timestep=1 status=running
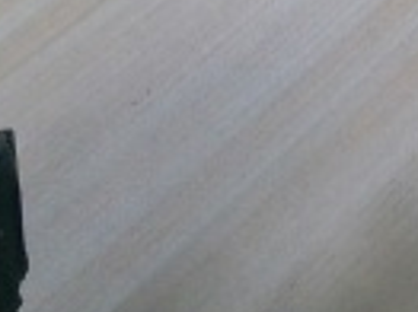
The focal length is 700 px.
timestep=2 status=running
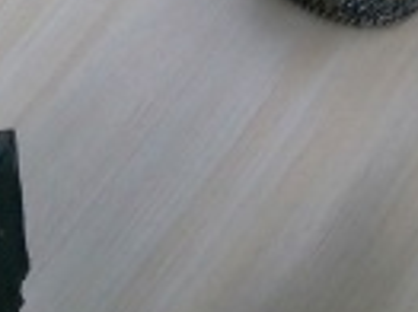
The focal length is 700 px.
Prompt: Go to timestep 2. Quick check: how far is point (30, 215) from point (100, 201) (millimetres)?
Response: About 17 mm.

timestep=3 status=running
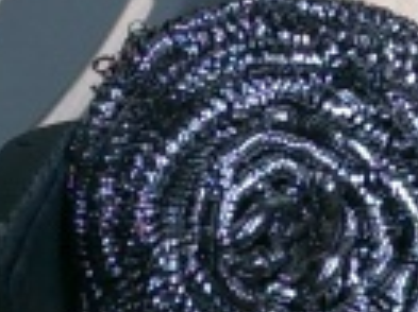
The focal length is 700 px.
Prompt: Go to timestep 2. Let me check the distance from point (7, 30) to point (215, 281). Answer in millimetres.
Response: About 84 mm.

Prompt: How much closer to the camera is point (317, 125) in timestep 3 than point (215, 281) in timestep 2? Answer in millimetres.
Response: 75 mm.

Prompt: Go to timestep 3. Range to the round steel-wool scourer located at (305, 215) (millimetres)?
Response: About 81 mm.

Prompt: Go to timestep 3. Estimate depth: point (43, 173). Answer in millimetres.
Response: About 83 mm.

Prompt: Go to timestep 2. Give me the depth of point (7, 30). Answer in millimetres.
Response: About 179 mm.

